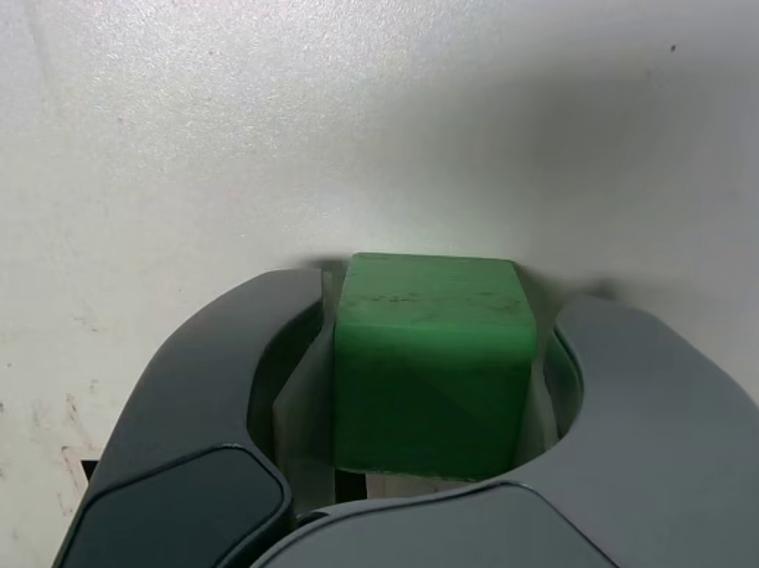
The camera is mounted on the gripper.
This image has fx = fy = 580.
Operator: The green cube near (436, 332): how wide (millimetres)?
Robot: around 37 millimetres
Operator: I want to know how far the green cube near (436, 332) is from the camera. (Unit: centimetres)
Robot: around 10.8 centimetres
